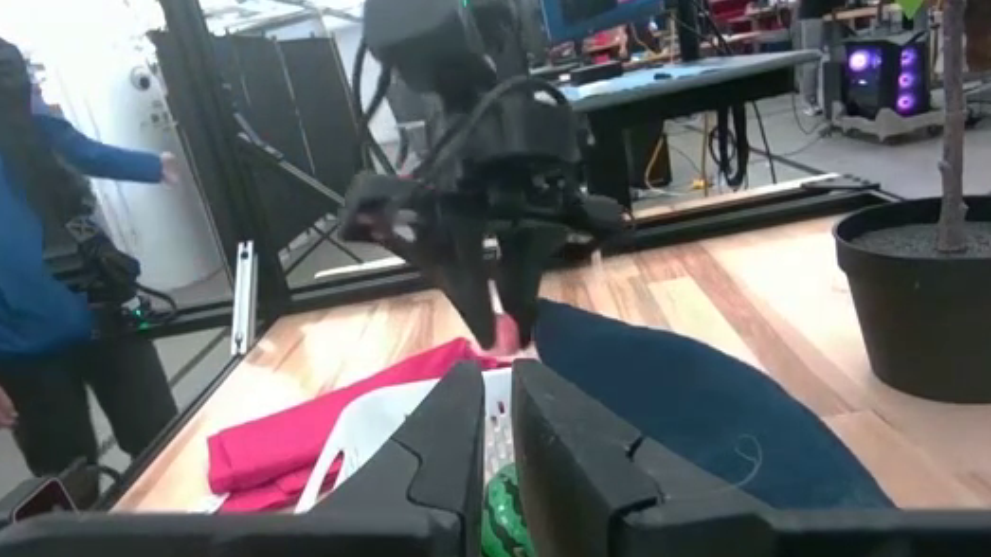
What's the approach distance from the fingertips to the plant pot located at (948, 309)?

~220 millimetres

Does the plant pot located at (948, 309) appear on the right-hand side relative to the gripper? Write 1 for yes and 0 for no.

1

